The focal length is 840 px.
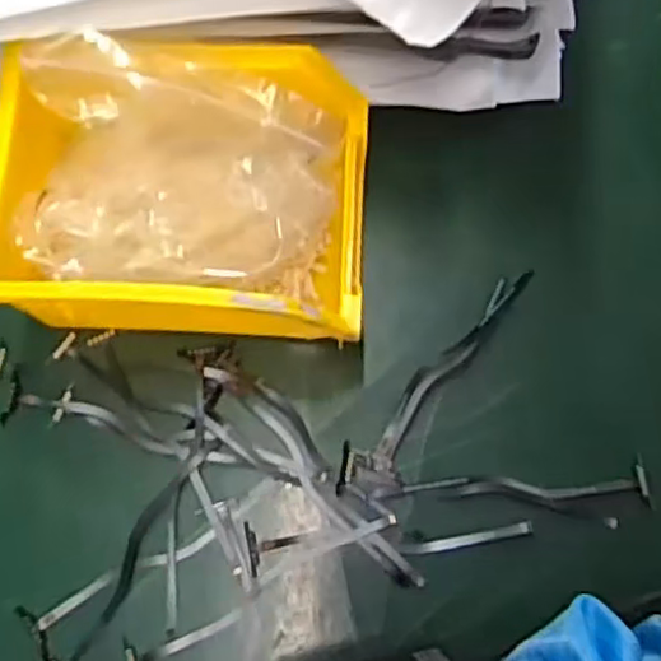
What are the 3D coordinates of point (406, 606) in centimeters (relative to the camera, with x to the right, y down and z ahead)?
(3.0, 10.7, 33.2)

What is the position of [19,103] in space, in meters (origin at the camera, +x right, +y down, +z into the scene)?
(-0.115, -0.084, 0.310)

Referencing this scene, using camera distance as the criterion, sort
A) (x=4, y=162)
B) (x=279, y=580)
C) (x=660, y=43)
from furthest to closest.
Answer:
(x=660, y=43)
(x=279, y=580)
(x=4, y=162)

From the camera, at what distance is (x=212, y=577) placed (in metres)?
0.335

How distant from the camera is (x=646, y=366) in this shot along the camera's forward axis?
1.164 feet

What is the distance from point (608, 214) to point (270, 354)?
16.1 cm

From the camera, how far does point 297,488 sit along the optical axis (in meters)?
0.343

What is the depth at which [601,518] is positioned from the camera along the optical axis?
1.114 ft

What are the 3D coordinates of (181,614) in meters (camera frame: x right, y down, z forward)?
(-0.057, 0.109, 0.333)

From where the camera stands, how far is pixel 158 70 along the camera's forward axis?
11.91 inches

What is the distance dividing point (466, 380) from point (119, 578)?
0.159 m

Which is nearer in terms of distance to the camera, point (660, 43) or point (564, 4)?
point (564, 4)

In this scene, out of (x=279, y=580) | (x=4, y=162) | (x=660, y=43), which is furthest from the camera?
(x=660, y=43)

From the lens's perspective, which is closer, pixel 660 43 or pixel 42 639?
pixel 42 639

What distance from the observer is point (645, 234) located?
0.367 meters

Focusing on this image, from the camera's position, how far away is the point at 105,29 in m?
0.292

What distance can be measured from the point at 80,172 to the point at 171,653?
0.616 ft

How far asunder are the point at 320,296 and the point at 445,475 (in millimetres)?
90

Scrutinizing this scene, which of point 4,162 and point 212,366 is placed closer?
point 4,162

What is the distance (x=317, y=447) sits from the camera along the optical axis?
347mm

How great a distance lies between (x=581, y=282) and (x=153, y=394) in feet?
0.623

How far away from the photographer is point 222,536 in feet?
1.099

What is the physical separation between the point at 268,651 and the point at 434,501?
0.280 feet
